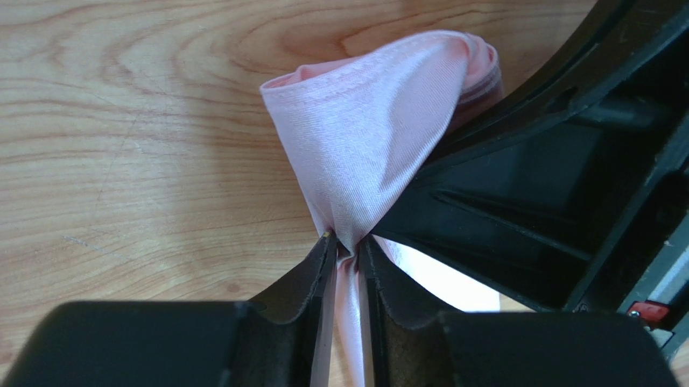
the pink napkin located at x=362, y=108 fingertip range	0.061m.
